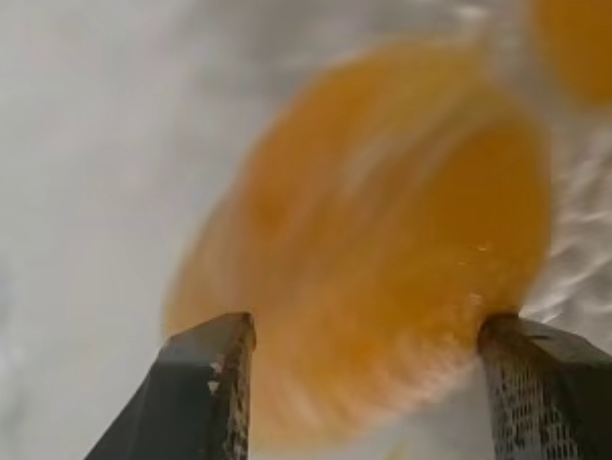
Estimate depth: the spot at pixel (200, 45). 159 mm
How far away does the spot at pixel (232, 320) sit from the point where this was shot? 97 mm
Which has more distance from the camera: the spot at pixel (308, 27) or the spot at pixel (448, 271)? the spot at pixel (308, 27)
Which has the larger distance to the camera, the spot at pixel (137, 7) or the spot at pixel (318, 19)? the spot at pixel (137, 7)
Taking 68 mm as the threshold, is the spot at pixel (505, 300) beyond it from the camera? yep
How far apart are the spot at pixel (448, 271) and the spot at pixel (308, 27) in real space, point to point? 52 mm
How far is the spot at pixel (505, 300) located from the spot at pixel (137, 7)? 103 mm
